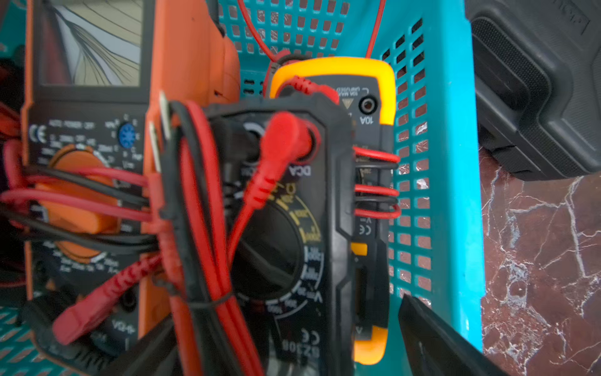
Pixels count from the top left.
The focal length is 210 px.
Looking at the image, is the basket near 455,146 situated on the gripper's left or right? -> Right.
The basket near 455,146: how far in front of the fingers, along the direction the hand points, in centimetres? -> 4.4 centimetres.
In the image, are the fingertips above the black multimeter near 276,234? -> No.
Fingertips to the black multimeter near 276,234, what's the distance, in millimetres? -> 46 millimetres.
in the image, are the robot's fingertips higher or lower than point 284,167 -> Lower.
